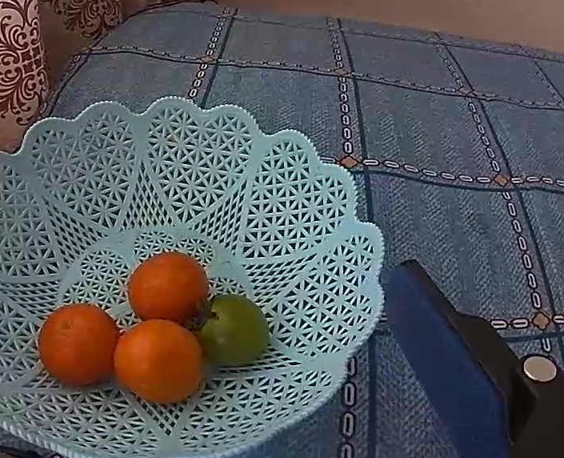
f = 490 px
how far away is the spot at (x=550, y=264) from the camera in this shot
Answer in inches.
approx. 12.0 in

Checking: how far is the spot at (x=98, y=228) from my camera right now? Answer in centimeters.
approx. 27.6 cm

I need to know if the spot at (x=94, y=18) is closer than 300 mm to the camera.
nope

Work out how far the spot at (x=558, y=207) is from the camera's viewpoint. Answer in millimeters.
approx. 346 mm

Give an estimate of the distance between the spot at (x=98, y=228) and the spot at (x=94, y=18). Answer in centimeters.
approx. 35.0 cm

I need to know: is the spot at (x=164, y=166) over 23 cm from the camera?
yep

